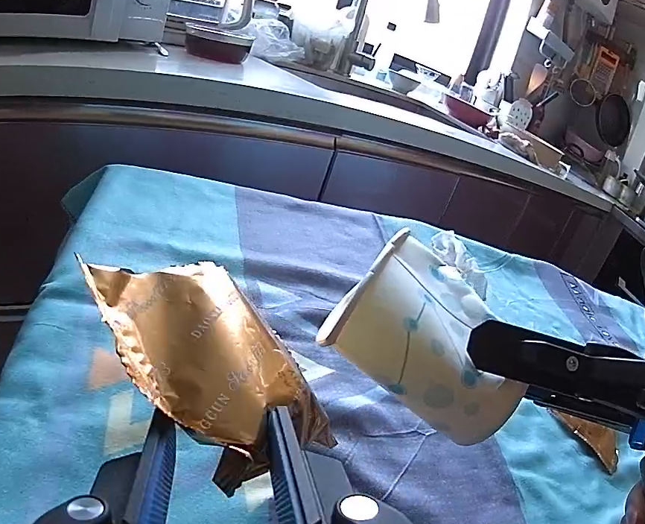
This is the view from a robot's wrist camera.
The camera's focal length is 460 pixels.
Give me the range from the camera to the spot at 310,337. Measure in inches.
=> Its depth is about 12.0 inches.
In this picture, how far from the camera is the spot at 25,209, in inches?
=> That's 20.2 inches.
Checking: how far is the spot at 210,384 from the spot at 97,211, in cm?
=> Straight line: 28.7 centimeters.
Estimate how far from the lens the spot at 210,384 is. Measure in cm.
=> 10.8 centimeters from the camera.
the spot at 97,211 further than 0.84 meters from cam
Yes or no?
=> no
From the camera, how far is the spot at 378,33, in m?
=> 1.277 meters from the camera.
